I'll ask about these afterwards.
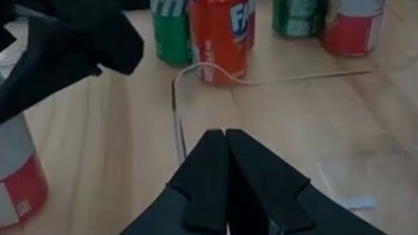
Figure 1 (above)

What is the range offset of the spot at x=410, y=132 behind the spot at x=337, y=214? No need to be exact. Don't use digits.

thirty-six centimetres

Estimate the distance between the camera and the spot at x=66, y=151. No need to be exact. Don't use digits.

forty-one centimetres

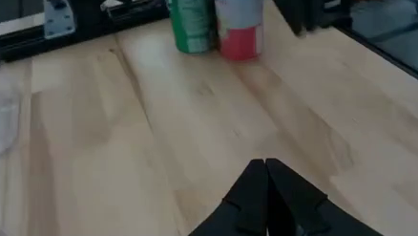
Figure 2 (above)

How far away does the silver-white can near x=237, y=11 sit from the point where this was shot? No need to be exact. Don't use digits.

forty centimetres

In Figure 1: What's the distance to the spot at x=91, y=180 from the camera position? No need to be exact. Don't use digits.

thirty-eight centimetres

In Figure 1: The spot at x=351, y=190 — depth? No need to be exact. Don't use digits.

thirty-seven centimetres

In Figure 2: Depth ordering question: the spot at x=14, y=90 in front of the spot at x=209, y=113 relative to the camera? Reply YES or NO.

NO

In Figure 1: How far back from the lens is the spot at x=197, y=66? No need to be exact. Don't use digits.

forty-nine centimetres

